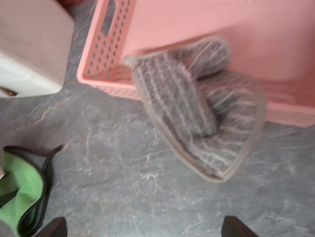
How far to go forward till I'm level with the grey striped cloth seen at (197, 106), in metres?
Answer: The remaining forward travel before the fingers are even with the grey striped cloth seen at (197, 106) is 0.110 metres.
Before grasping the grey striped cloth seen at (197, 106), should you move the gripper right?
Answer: yes
